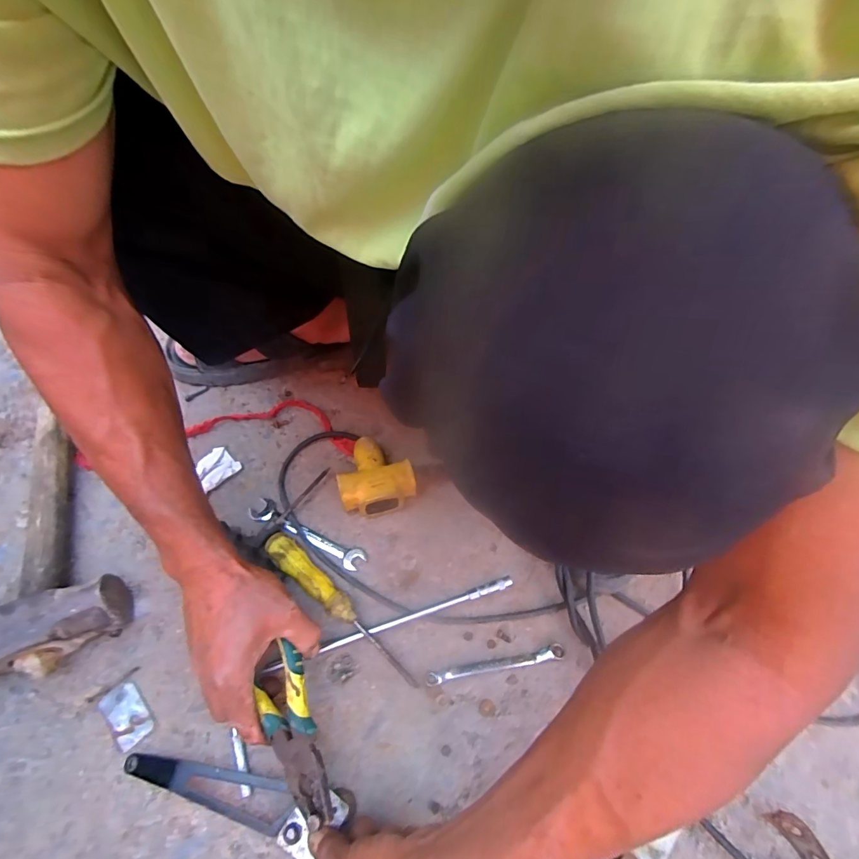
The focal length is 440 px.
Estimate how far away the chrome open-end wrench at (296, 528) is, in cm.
47.7
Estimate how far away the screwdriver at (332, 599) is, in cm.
43.0
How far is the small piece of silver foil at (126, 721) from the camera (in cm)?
39.7
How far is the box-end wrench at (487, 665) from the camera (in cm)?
42.5
